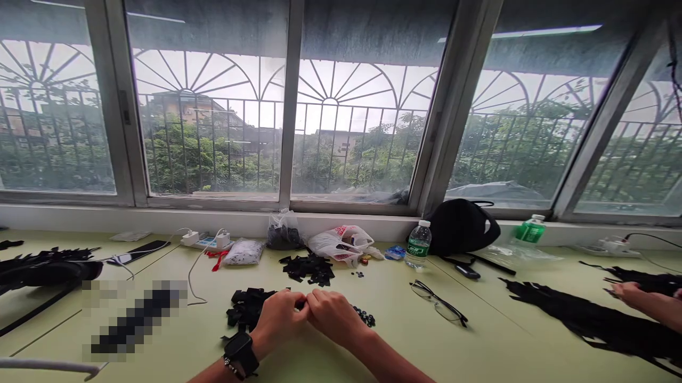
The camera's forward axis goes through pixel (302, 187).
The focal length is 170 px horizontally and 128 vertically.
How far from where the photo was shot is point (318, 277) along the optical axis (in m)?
0.520

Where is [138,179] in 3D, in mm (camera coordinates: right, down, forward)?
(-774, -52, 785)

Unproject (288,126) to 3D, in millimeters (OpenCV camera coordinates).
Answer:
(-64, -349, 714)

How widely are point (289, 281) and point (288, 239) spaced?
17.9 cm

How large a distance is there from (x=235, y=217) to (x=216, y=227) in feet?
0.512

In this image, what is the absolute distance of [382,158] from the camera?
7.874 ft

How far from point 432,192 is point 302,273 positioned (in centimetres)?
76.5

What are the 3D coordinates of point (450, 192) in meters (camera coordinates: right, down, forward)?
(0.924, 0.040, 1.044)

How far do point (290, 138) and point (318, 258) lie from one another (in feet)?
2.159

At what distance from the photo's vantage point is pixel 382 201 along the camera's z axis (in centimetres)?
92.0

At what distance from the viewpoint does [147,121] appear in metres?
6.646

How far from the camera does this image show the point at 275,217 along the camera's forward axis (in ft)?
2.159

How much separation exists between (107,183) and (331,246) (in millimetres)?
1106

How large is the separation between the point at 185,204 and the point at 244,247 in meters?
0.444

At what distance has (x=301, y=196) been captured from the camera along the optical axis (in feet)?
3.762

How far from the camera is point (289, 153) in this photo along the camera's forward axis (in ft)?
2.457

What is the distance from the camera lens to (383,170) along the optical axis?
209.2 centimetres

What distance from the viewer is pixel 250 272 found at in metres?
0.543
